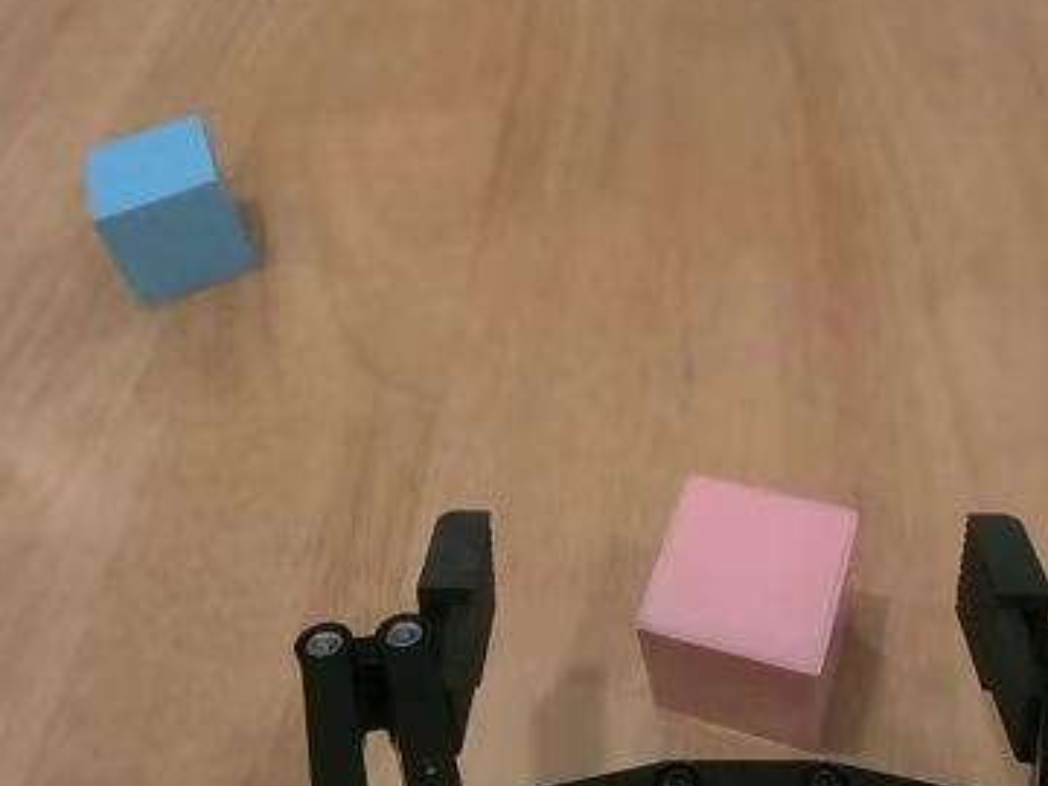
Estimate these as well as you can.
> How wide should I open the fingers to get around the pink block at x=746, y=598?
~3.1 cm
